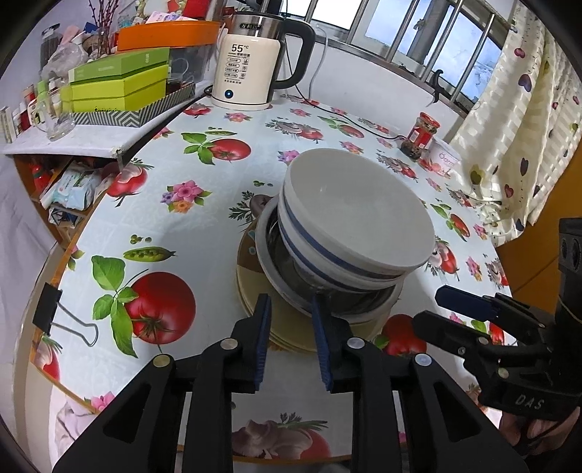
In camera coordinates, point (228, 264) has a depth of 21 centimeters.
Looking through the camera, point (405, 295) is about 24 centimeters away.
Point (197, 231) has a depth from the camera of 22 centimeters.
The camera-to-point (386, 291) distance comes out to 16 centimeters.
